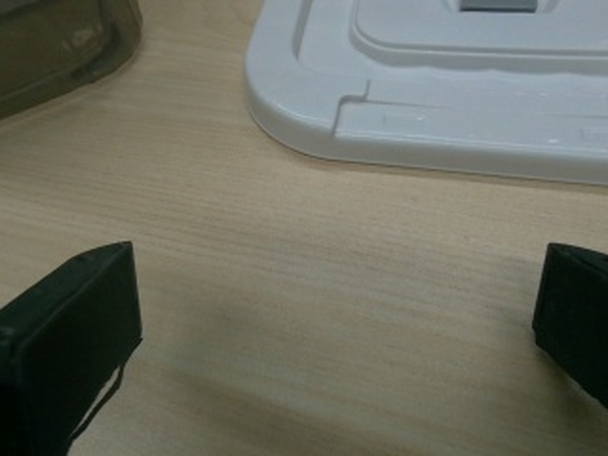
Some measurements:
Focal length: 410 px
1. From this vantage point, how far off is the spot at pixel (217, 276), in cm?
Estimated at 11.8 centimeters.
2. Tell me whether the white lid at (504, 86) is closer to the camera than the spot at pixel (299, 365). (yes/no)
No
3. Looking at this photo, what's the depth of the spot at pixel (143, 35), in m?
Roughly 0.180 meters from the viewpoint.
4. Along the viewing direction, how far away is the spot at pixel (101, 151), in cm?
14.8 centimeters, roughly.
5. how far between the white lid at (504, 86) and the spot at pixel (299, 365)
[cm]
Estimated: 11.0 centimeters.
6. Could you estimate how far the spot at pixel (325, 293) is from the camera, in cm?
It's about 11.2 centimeters away.
